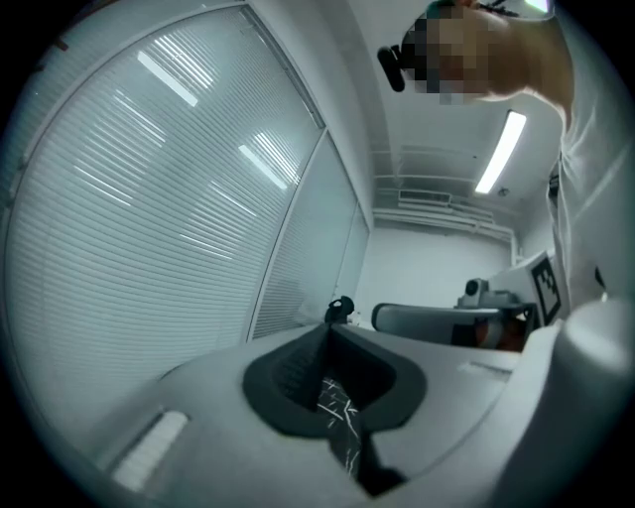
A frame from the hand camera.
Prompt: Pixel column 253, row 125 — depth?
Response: That's 56.9cm.

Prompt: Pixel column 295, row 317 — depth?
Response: That's 114.3cm.

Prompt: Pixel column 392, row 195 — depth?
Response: That's 276.9cm.

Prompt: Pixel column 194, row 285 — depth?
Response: That's 51.1cm.

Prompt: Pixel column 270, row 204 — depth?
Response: That's 78.1cm.

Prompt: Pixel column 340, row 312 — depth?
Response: That's 109.0cm.

